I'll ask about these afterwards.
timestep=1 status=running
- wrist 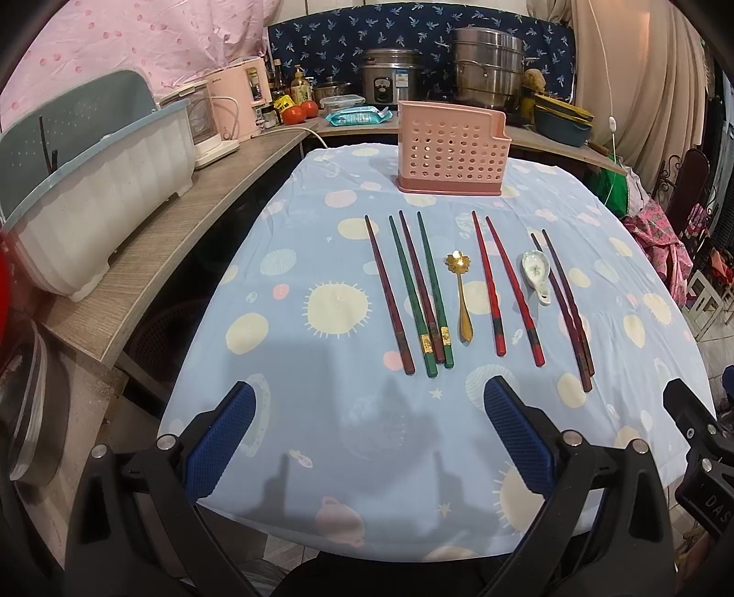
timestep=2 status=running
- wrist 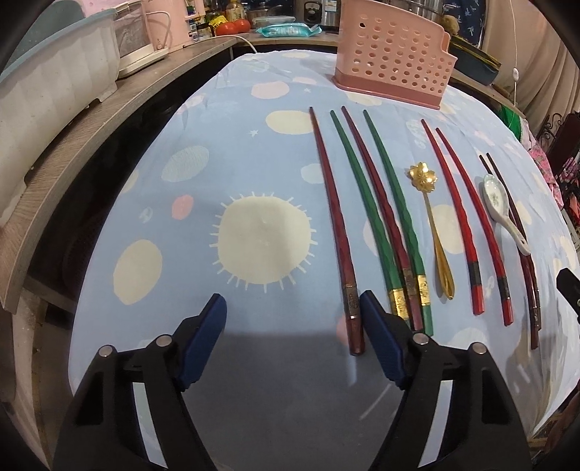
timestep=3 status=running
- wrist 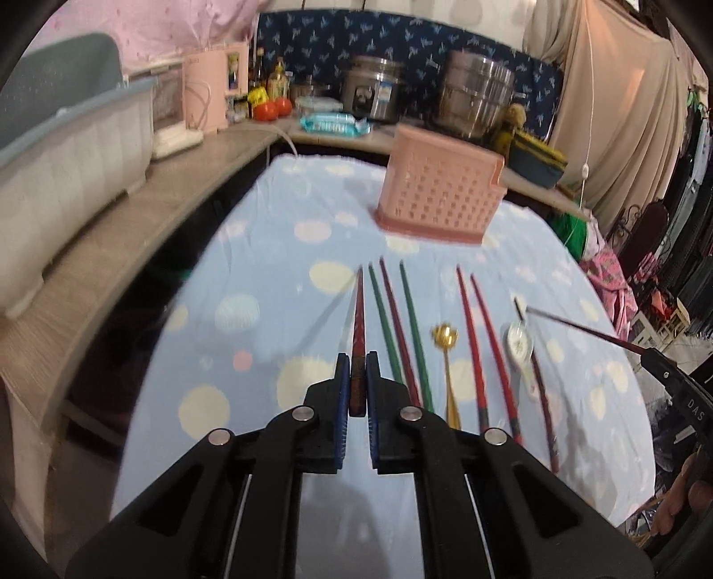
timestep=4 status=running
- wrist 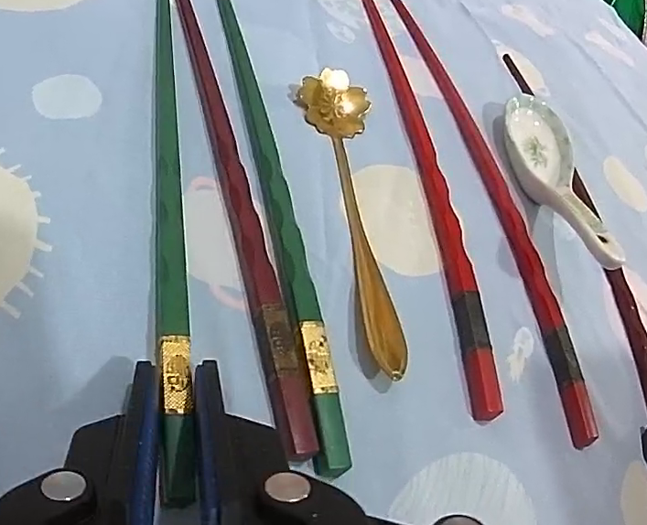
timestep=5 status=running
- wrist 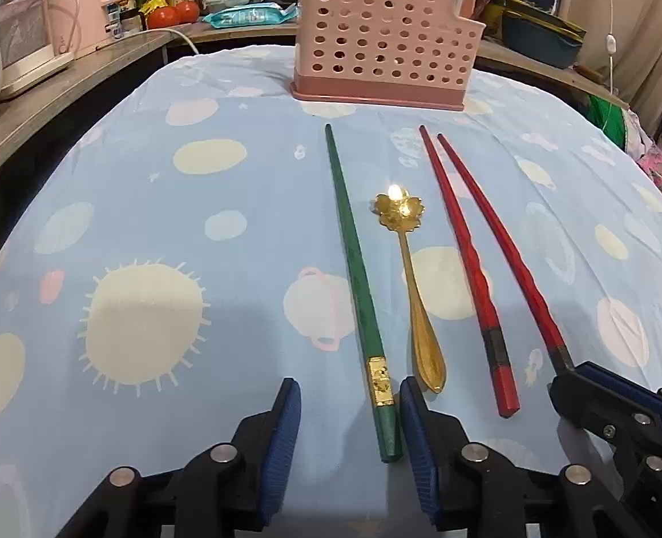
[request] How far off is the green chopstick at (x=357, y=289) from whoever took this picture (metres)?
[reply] 0.157
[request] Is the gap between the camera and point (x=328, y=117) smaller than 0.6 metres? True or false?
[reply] true
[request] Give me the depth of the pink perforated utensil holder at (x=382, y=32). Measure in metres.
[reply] 0.269
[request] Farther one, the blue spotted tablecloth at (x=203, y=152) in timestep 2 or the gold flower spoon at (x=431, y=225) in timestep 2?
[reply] blue spotted tablecloth
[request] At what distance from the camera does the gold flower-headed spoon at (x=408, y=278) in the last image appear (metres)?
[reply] 0.165
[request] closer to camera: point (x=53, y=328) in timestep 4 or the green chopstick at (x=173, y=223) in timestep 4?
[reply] point (x=53, y=328) in timestep 4
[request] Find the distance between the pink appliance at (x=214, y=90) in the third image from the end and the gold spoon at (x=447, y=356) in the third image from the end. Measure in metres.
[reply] 0.749
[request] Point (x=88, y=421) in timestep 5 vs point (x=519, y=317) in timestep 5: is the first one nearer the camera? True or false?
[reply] true
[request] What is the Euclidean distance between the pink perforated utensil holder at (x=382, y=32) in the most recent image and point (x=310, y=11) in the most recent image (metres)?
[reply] 0.068
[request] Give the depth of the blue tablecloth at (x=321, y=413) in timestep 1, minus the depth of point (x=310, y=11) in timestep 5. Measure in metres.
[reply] -0.045
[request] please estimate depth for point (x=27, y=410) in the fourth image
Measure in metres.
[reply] 0.109
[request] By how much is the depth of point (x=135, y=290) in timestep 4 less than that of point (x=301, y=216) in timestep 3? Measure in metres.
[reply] 0.243
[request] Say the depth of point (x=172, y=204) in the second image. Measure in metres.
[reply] 0.154
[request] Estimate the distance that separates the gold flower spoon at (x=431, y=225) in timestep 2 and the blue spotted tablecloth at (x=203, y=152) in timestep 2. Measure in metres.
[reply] 0.204
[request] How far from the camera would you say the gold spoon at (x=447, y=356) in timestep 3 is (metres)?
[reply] 0.260
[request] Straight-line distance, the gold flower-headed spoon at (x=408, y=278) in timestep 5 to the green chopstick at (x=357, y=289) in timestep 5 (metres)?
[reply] 0.027
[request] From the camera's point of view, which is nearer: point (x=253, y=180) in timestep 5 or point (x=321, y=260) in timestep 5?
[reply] point (x=321, y=260) in timestep 5
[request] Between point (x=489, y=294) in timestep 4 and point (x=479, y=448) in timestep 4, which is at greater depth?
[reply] point (x=489, y=294) in timestep 4
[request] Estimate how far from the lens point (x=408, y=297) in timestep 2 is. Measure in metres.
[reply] 0.116
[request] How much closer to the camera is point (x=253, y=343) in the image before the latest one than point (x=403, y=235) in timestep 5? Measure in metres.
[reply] 0.045
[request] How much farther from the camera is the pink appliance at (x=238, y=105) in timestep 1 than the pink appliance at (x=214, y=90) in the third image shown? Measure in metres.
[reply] 0.112
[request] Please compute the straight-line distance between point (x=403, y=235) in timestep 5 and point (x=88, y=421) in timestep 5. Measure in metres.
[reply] 0.176
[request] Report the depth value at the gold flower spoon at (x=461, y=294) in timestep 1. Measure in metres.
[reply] 0.283
